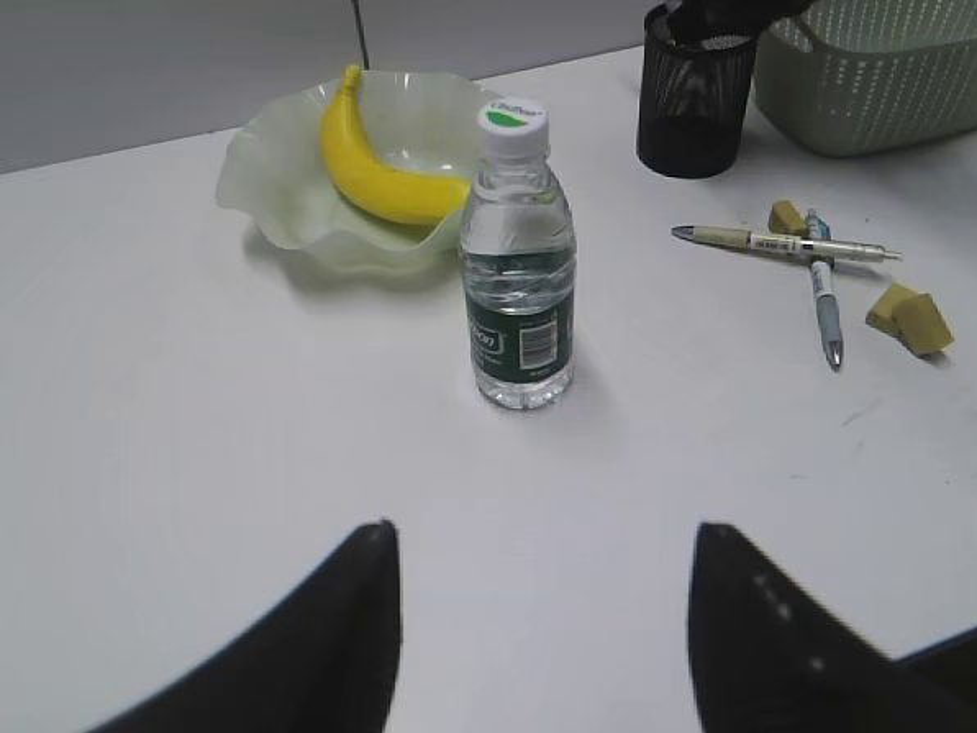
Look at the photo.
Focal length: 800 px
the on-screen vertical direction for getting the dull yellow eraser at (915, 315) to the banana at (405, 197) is up
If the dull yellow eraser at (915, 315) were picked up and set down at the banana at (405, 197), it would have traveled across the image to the left.
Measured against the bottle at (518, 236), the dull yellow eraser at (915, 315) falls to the right in the image.
